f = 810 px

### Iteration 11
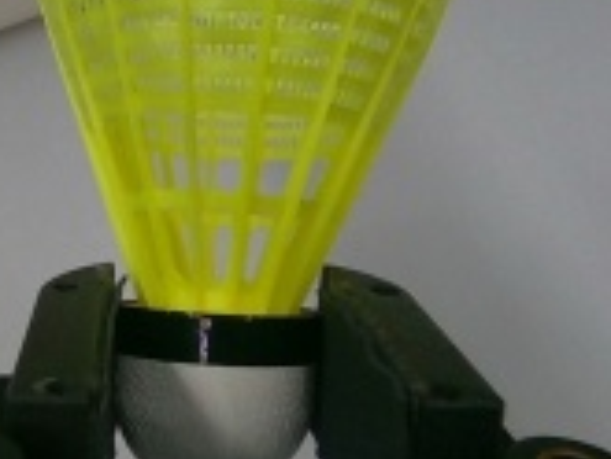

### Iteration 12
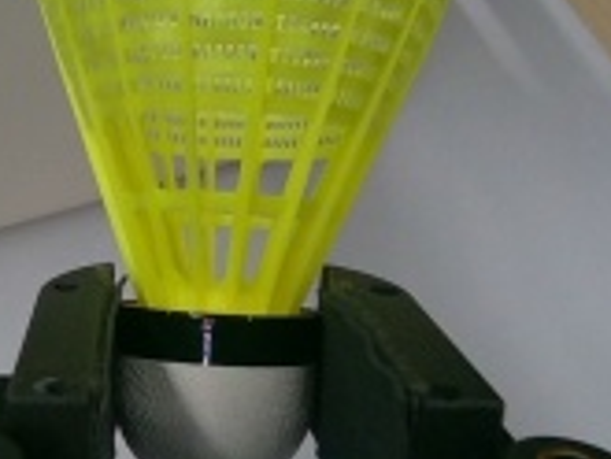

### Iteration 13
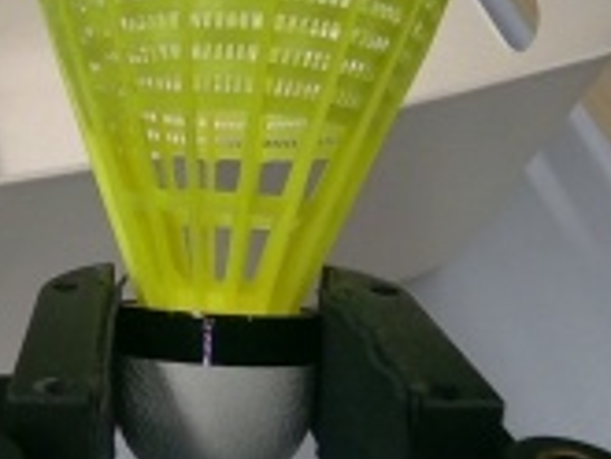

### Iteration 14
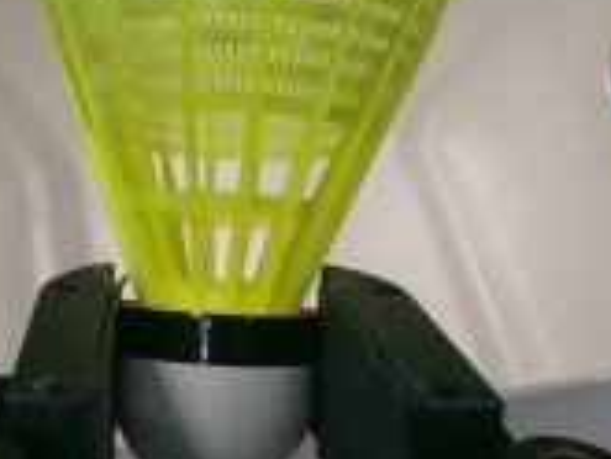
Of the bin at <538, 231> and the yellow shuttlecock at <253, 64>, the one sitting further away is the bin.
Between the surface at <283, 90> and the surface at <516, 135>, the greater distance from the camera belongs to the surface at <516, 135>.
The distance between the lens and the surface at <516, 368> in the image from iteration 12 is 31.4 cm.
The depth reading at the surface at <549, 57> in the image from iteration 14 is 34.6 cm.
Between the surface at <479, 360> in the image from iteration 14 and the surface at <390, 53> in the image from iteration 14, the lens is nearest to the surface at <390, 53> in the image from iteration 14.
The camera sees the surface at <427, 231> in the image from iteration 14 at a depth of 37.8 cm.
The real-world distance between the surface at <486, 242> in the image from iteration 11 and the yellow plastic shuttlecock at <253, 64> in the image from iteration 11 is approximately 18.9 cm.
